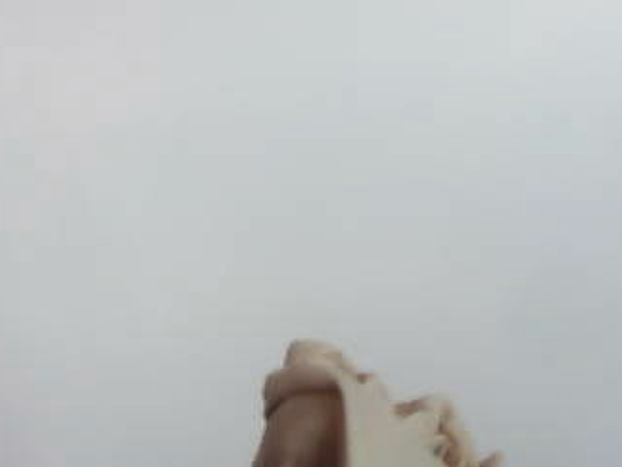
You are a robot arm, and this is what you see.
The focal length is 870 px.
From where the picture was taken, the counter @ (526, 116) is about 12.6 inches away.
From where the picture was taken, the spot at pixel (359, 344) is about 11.2 inches away.
From where the picture was taken, the spot at pixel (304, 435) is about 4.4 inches away.
